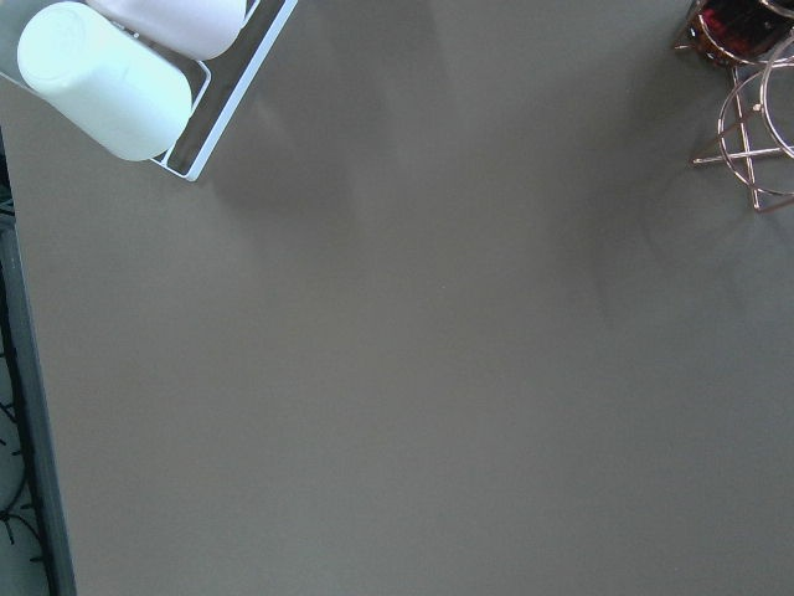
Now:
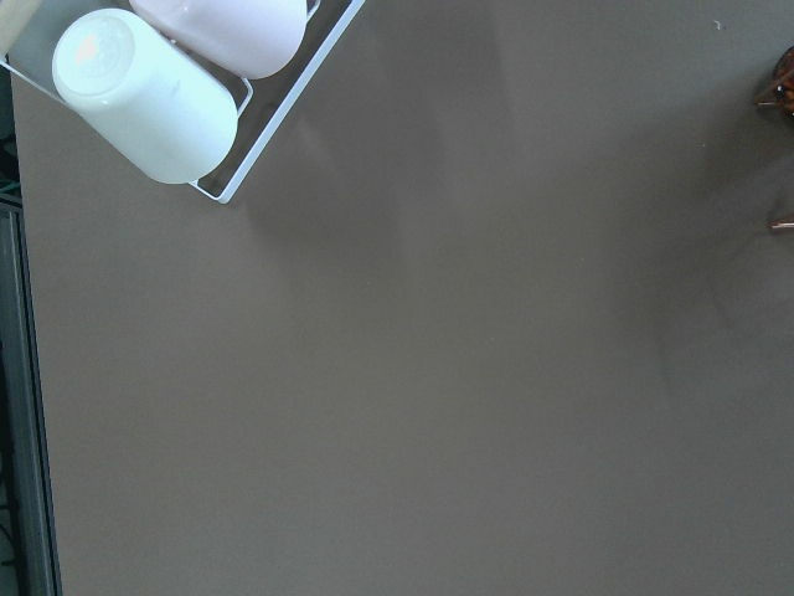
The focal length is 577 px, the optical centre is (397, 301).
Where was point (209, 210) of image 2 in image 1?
[179, 189]
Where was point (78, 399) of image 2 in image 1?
[73, 369]
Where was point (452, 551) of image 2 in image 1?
[419, 483]
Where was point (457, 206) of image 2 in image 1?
[404, 167]
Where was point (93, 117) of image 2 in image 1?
[55, 98]
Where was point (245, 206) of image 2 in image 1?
[211, 183]
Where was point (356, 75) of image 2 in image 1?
[305, 53]
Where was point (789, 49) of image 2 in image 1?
out of view
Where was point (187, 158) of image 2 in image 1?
[145, 133]
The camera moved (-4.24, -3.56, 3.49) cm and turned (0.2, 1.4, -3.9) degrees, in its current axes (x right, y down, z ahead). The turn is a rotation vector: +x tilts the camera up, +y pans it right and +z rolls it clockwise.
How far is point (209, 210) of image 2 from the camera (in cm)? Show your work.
Match in image 1: (179, 189)
Lens distortion: small
With the camera's turn undone = (179, 189) rotated by (-0.2, -1.4, 3.9) degrees = (171, 175)
Disparity in x = 171 - 209 = -38 px
Pixels from centre = 171 - 397 = -226 px
Depth = (focal length * move right - pixels from centre * move ahead) / disparity = (577 * (-4.24) - (-226) * 3.49) / (-38) = (-2446.48 - (-788.74)) / (-38) = -1657.74 / (-38) = 43.6 cm
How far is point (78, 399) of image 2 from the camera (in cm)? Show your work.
Match in image 1: (73, 369)
Lens distortion: small
With the camera's turn undone = (73, 369) rotated by (-0.2, -1.4, 3.9) degrees = (50, 349)
Disparity in y = 349 - 399 = -50 px
Pixels from centre = 349 - 301 = 48 px
Depth = (focal length * move down - pixels from centre * move ahead) / disparity = (577 * (-3.56) - 48 * 3.49) / (-50) = (-2054.12 - 167.52) / (-50) = -2221.64 / (-50) = 44.4 cm
